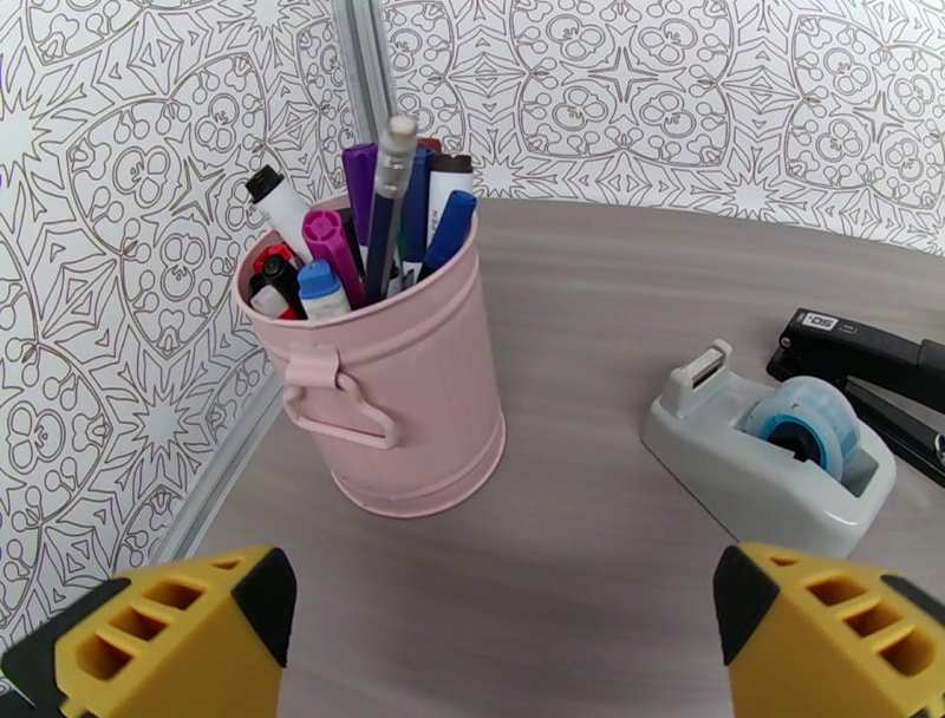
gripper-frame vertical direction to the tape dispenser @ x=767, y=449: down
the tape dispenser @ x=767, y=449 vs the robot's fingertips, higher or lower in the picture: higher
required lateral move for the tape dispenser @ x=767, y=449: right
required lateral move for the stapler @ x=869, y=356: right
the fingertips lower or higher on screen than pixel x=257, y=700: higher
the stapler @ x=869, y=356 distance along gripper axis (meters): 0.11
